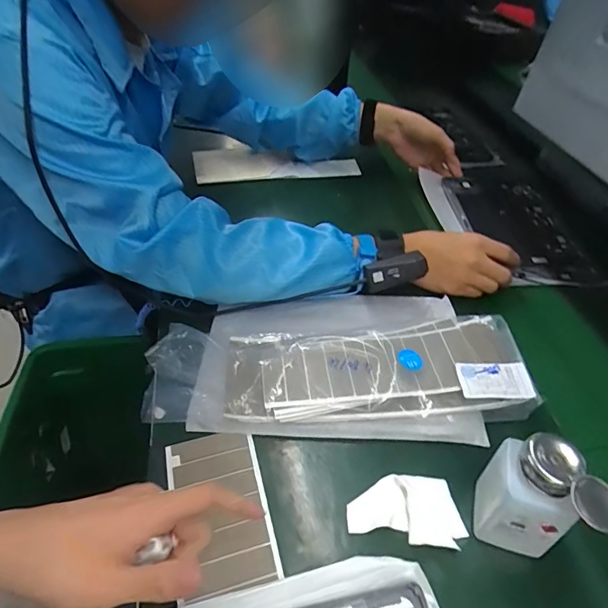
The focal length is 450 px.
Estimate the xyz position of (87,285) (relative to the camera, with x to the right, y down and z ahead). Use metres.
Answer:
(-0.328, -0.027, 0.684)

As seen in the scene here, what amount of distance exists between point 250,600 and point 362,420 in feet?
0.569

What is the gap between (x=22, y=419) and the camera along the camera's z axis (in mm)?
733

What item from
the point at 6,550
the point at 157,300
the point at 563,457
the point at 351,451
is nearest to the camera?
the point at 6,550

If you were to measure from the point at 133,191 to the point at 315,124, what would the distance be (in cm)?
37.6

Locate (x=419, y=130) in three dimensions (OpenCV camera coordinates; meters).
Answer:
(0.177, -0.266, 0.692)

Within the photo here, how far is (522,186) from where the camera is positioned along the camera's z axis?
2.558ft

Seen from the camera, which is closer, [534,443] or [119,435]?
[534,443]

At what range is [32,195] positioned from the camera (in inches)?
18.47

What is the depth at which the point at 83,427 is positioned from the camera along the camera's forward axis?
77.4 centimetres

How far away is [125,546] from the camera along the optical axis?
259 millimetres

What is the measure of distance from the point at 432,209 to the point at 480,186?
0.096 m

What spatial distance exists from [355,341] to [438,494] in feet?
0.536

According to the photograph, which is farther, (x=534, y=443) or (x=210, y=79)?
(x=210, y=79)

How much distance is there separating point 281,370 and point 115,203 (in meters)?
0.242

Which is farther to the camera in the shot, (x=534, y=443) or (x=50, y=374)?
(x=50, y=374)

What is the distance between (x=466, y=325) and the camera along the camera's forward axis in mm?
505

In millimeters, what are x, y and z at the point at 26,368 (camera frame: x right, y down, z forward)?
(-422, 98, 688)

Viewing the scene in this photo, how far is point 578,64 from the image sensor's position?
68.8cm

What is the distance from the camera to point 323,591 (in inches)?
13.02

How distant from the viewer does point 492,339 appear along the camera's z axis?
48.2 cm

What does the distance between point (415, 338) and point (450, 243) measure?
0.411ft

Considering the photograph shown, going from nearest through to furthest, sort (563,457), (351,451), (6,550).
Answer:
(6,550), (563,457), (351,451)
